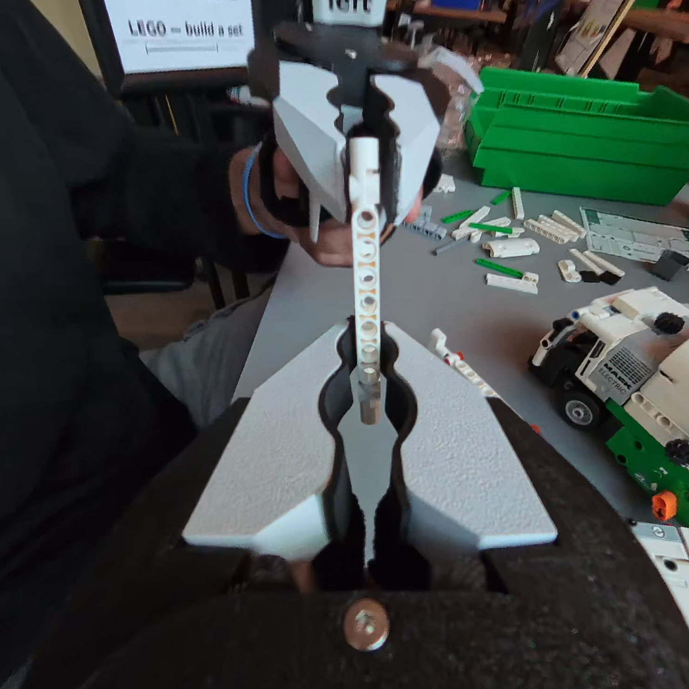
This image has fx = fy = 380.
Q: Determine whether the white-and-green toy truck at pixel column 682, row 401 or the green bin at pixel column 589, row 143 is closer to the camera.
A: The closer one is the white-and-green toy truck.
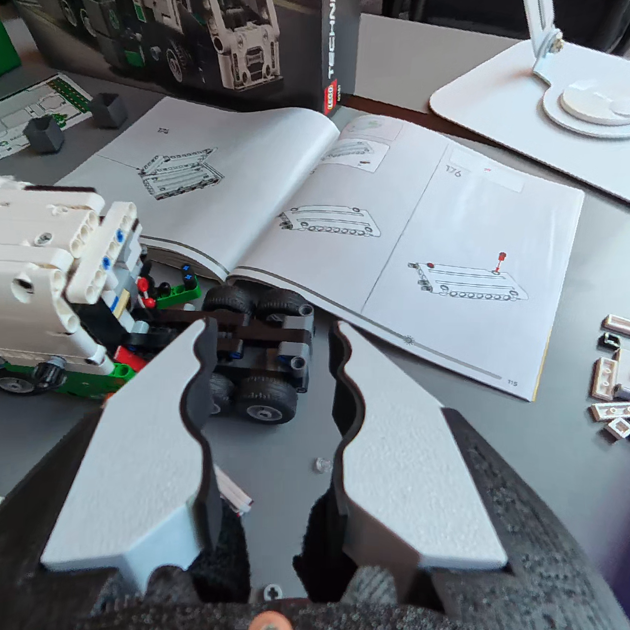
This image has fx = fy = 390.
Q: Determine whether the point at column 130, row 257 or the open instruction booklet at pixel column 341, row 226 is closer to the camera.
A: The closer one is the point at column 130, row 257.
